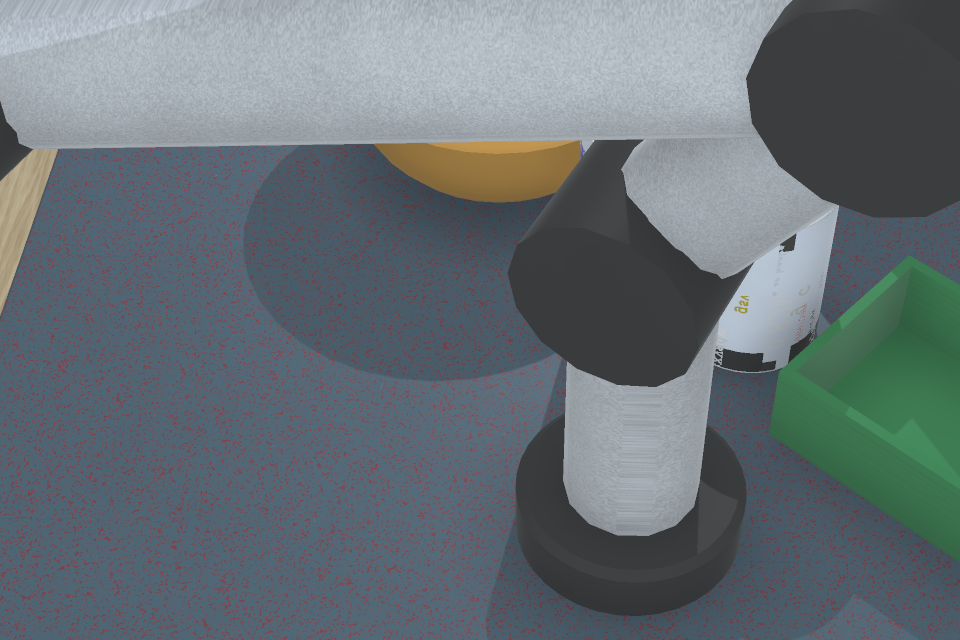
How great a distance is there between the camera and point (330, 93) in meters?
0.655

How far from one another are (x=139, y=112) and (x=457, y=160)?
1.006 ft

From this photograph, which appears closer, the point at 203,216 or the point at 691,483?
the point at 691,483

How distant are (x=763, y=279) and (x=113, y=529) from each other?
1.111 ft

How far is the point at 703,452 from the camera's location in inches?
34.57

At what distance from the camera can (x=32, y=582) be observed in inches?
34.45

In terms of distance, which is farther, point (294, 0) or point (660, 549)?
point (660, 549)

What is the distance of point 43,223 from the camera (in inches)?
40.92

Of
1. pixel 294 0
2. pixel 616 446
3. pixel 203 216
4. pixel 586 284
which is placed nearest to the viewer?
pixel 294 0

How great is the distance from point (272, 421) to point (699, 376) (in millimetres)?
257

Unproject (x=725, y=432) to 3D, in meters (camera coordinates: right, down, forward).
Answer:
(0.124, 0.057, 0.931)

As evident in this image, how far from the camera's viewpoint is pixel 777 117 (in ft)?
2.003

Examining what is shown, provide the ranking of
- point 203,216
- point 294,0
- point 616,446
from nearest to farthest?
1. point 294,0
2. point 616,446
3. point 203,216

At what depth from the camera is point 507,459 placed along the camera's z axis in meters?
0.921

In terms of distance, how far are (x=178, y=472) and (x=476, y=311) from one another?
18.3cm

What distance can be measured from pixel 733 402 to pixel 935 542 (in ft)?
0.413

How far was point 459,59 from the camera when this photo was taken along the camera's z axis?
25.04 inches

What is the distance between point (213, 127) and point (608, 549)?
0.285 m

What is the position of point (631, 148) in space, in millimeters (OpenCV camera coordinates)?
(60, -68, 727)

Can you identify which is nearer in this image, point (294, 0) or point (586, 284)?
point (294, 0)

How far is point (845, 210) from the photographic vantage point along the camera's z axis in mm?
1038

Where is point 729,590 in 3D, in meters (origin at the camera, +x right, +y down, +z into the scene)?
(0.117, 0.127, 0.867)

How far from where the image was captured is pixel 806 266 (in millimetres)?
902
